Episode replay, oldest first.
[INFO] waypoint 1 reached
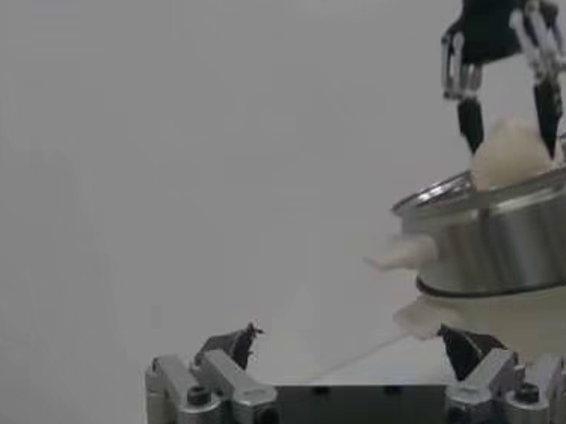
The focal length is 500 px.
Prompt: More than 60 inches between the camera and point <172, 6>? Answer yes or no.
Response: No

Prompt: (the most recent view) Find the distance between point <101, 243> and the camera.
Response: Close to 25.7 inches.

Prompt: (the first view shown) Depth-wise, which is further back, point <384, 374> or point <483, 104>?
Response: Point <483, 104> is further.

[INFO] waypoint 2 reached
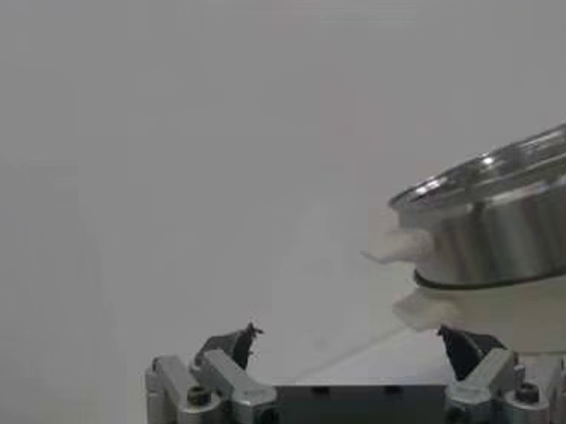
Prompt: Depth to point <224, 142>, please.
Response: It's roughly 27.2 inches from the lens.

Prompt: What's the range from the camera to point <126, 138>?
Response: Around 26.3 inches.

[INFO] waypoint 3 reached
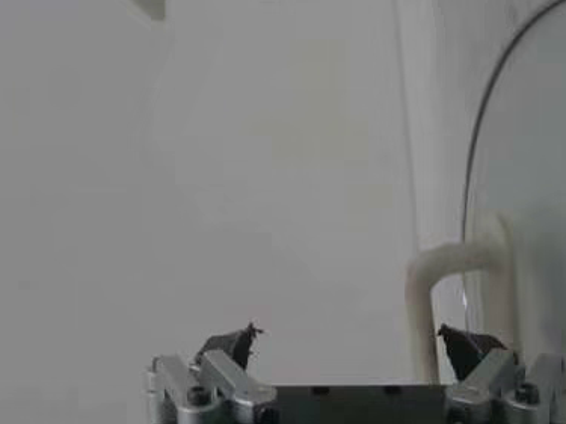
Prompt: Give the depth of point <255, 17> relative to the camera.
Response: About 21.6 inches from the camera.

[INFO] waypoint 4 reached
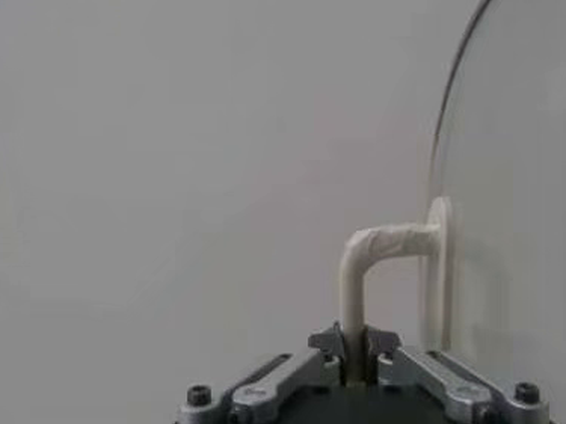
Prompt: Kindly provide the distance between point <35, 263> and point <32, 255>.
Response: Roughly 0.5 inches.

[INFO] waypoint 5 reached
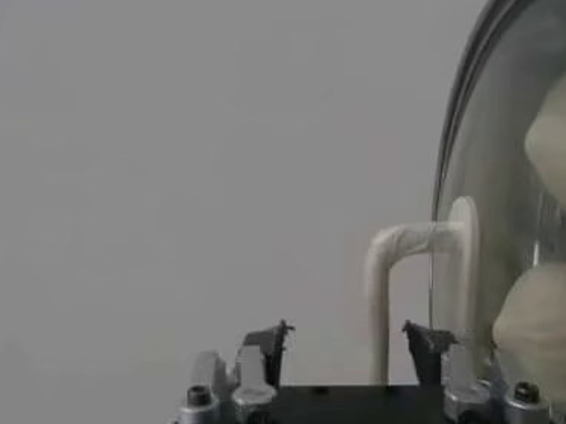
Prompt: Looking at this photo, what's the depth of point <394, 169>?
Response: I'd estimate 22.3 inches.

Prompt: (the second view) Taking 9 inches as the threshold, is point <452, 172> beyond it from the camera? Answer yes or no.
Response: Yes

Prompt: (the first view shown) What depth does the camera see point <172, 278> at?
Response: Point <172, 278> sits about 26.3 inches away.

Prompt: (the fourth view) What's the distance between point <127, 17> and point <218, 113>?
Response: It's about 7.8 inches.

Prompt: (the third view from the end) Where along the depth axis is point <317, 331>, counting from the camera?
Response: It's roughly 20.1 inches from the lens.

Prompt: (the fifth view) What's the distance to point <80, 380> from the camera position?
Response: 20.5 inches, roughly.

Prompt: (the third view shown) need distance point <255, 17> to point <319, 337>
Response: It's about 13.7 inches.

